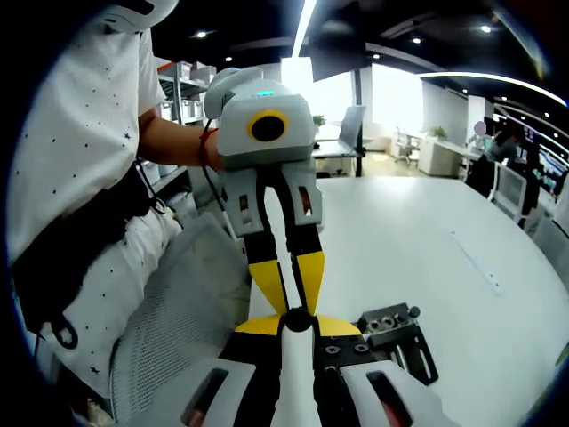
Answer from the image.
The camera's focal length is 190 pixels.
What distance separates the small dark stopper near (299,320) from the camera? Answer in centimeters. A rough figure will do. Depth: 12 cm.
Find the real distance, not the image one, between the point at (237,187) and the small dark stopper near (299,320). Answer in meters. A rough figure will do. About 0.11 m apart.
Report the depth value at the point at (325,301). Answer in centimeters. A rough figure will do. Looks like 33 cm.
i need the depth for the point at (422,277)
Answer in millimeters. About 337 mm.
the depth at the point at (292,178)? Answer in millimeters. I'd estimate 156 mm.
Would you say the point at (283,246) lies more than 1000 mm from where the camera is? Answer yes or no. no
